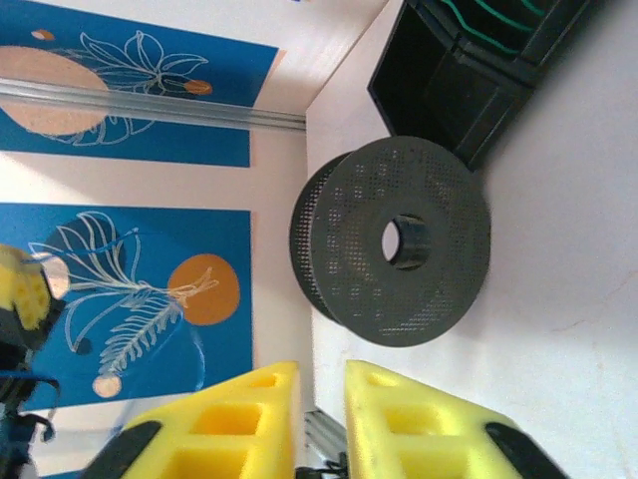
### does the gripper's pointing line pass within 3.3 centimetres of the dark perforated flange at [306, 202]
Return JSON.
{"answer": false}

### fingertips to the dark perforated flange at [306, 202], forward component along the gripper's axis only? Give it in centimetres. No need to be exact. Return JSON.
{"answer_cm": 28}

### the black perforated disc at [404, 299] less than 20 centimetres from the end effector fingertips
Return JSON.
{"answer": false}

